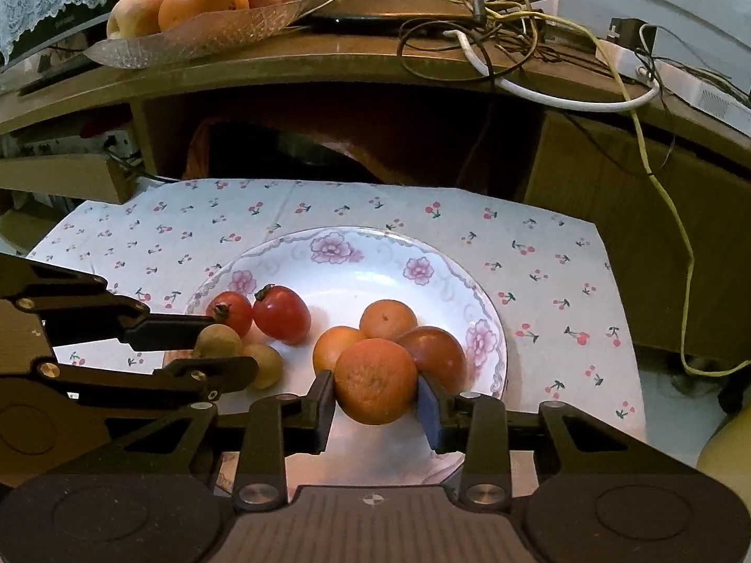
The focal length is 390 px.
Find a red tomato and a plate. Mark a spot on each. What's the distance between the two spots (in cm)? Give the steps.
Red tomato: pixel (281, 313), depth ≈ 20.5 cm
Plate: pixel (222, 30), depth ≈ 24.6 cm
Offset in the image plane ≈ 23.3 cm
Depth offset = 24.6 - 20.5 = 4.1 cm
Total distance = √(offset in the image plane² + depth offset²) = √(23.3² + 4.1²) = 23.7 cm
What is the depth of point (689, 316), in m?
0.313
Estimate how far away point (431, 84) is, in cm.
25.7
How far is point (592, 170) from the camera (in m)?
0.275
